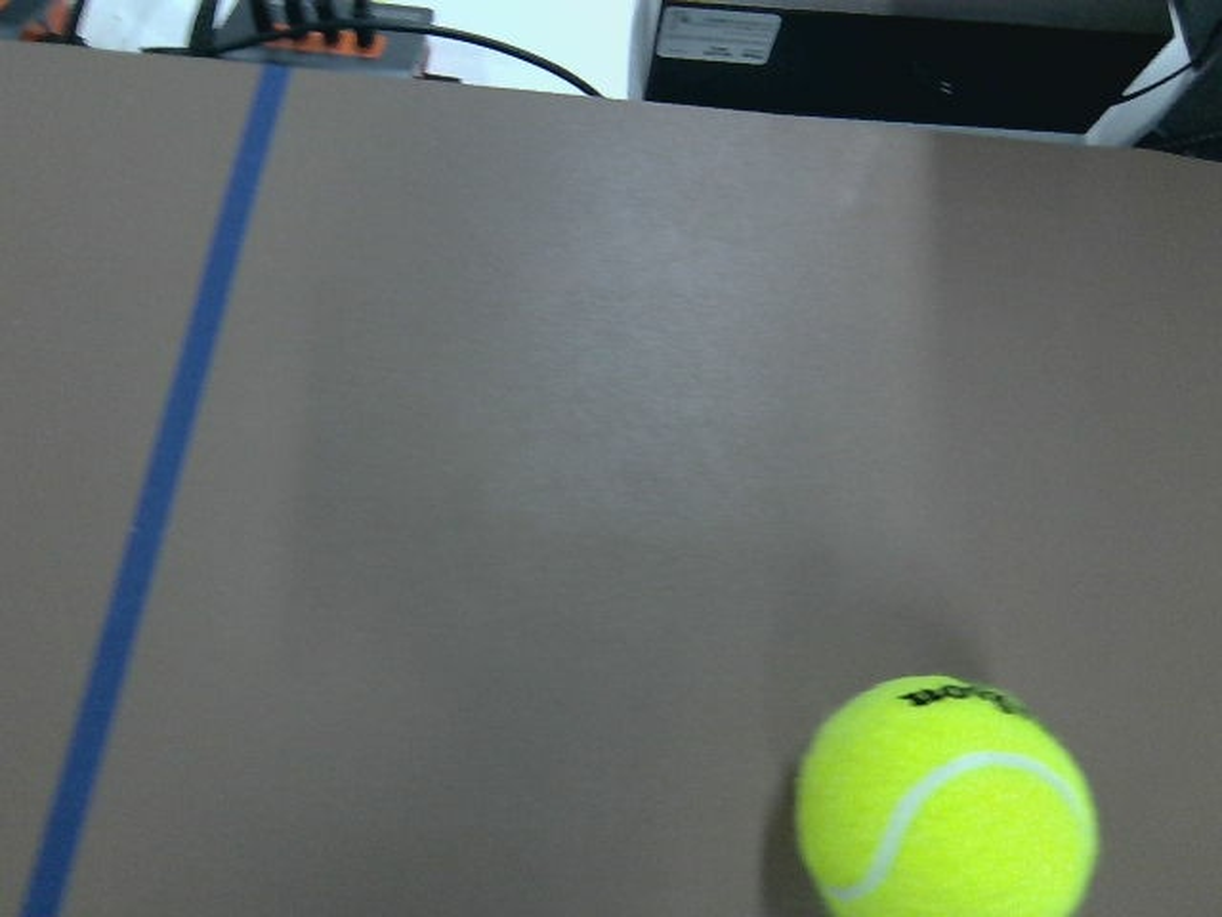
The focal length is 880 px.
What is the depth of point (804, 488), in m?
0.277
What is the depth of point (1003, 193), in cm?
31.2
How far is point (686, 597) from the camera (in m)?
0.265
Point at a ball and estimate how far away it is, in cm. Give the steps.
Position in the image: (944, 807)
Endpoints: (797, 796), (1089, 796)
Apparent size = 1089 - 797 = 292 px
Physical size ≈ 6.6 cm
Depth = focal length · physical size / apparent size = 880 · 6.6 / 292 = 19.9 cm
